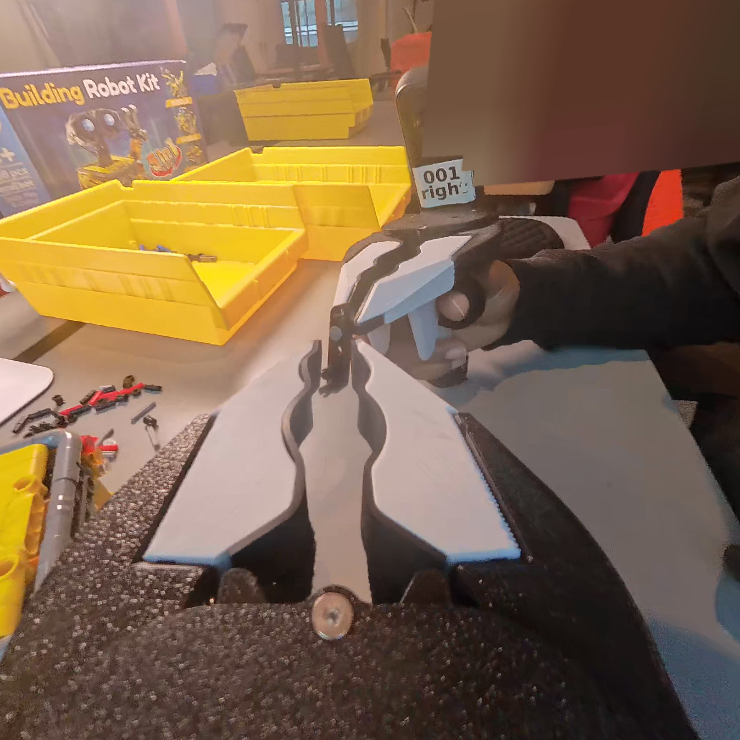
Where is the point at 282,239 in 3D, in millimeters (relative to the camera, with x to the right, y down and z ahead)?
(-117, -171, 484)

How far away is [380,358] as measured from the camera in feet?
0.396

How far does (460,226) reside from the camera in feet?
0.759

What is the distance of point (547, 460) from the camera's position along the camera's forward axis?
0.262 m

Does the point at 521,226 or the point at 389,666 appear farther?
the point at 521,226

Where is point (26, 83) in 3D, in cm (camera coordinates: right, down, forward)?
(-40.5, -33.5, 41.5)

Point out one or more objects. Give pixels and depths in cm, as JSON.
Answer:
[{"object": "worktop", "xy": [570, 417], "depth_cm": 29.2}]

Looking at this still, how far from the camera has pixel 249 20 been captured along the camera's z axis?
291.4 centimetres

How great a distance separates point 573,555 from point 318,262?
50.1cm

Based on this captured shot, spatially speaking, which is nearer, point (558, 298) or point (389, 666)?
point (389, 666)

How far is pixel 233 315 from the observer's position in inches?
13.80

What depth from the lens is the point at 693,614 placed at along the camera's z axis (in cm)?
19.1

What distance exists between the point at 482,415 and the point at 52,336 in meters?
0.462

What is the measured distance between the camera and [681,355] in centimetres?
41.3

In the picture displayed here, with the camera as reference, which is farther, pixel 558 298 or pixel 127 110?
pixel 127 110

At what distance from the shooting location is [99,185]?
0.488 meters

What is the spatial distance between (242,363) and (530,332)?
260 millimetres

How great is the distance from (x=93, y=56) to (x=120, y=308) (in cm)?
39.8
